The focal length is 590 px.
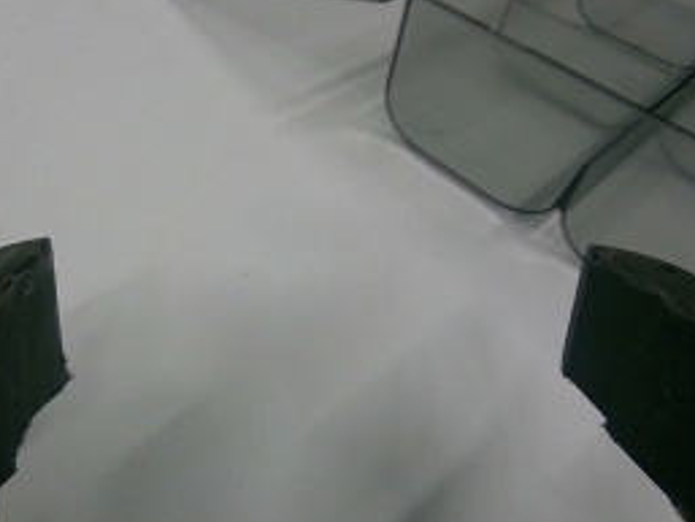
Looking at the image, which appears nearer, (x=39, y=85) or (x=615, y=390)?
(x=615, y=390)

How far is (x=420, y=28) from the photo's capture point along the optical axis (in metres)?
0.159

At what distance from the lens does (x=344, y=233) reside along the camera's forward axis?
0.524ft

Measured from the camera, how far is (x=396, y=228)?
0.164 m

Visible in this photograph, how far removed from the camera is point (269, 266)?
5.85 inches

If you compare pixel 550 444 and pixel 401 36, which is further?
pixel 401 36

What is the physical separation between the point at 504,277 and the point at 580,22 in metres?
0.145

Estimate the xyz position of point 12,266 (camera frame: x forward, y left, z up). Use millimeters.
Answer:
(77, 47, -1)

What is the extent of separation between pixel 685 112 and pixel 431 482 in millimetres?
168

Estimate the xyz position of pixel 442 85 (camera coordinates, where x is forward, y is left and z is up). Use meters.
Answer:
(0.165, -0.025, 0.048)

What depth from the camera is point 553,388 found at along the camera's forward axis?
14.2cm

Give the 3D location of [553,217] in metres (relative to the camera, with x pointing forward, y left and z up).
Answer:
(0.176, -0.057, 0.012)

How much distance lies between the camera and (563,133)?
149 millimetres

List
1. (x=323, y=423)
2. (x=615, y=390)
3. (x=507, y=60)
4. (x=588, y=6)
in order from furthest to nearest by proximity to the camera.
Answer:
1. (x=588, y=6)
2. (x=507, y=60)
3. (x=323, y=423)
4. (x=615, y=390)

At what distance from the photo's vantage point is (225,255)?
148mm

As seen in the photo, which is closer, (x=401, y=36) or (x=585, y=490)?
(x=585, y=490)

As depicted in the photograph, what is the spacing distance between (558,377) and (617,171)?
0.049 m

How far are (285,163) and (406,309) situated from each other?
58 millimetres

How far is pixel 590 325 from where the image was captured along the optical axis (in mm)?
94

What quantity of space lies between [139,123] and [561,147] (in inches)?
4.67

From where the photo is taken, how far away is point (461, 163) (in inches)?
6.91

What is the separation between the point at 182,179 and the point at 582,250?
0.110 m

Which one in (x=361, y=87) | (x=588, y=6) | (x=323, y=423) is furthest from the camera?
(x=588, y=6)
